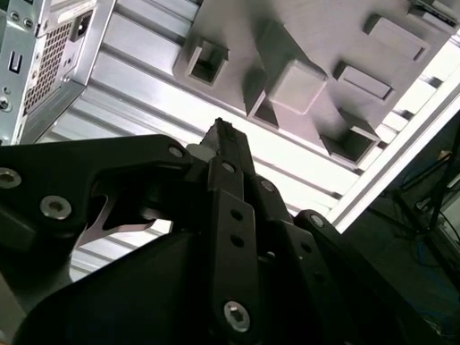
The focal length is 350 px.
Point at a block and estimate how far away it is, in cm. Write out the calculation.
Position in the image: (384, 30)
Endpoints: (368, 21), (423, 53)
Apparent size = √((423 − 368)² + (53 − 21)²) = 64 px
True size ≈ 6.0 cm
Depth = focal length × true size ÷ apparent size = 350 × 6.0 ÷ 64 = 32.8 cm
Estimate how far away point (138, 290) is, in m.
0.068
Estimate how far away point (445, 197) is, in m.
1.256
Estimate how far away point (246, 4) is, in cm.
31.4
